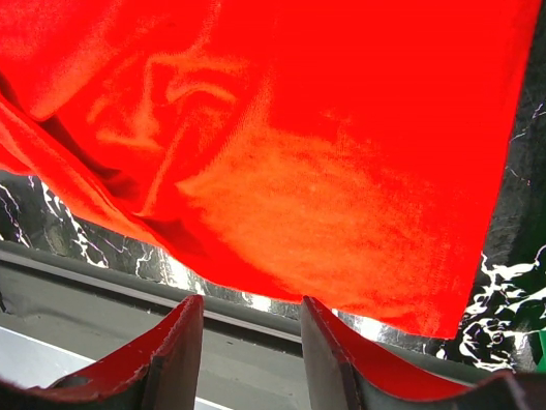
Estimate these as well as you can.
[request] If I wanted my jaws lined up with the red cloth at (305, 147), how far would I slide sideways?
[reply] 3.0 cm right
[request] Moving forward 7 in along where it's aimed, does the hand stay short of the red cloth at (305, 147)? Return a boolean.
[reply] false
